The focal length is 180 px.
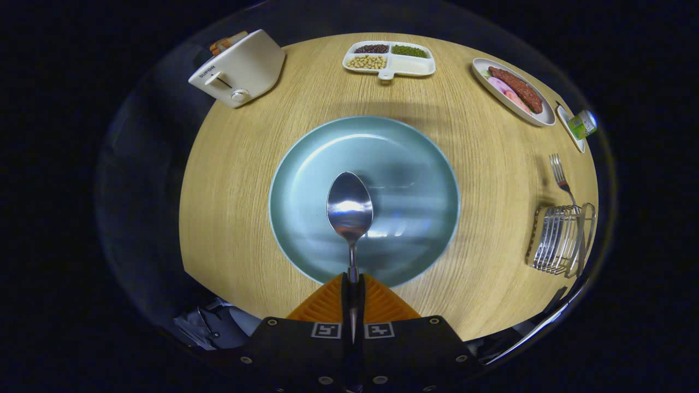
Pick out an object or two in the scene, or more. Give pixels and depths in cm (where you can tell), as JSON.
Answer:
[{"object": "steel spoon", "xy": [350, 207], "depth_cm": 16.2}, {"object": "fork", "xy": [561, 177]}, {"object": "round wooden table", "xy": [229, 207], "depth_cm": 23.7}, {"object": "pale blue plate", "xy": [415, 158], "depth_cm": 18.5}, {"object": "white toaster", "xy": [240, 68]}, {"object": "wire cutlery holder", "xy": [560, 239]}]

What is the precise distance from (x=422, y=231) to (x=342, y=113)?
0.664ft

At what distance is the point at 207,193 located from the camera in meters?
0.251

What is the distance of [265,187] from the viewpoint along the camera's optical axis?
228 millimetres

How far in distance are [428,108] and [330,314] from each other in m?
0.278

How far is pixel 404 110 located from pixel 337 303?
25.5 cm

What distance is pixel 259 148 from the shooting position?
236 millimetres

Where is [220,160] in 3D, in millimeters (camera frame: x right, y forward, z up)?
(-245, 251, 91)

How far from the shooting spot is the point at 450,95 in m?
0.195

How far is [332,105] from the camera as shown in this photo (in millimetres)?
224

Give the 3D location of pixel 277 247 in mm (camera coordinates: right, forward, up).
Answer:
(-102, 218, -67)

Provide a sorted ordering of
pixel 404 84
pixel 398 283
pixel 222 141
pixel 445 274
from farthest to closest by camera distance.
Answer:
1. pixel 222 141
2. pixel 404 84
3. pixel 445 274
4. pixel 398 283

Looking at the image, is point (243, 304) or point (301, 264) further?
point (243, 304)

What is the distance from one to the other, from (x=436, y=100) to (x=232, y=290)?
0.488 metres

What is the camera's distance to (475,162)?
18.4cm

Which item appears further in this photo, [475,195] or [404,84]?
[404,84]

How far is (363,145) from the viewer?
197 mm

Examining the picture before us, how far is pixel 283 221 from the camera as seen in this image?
199 millimetres
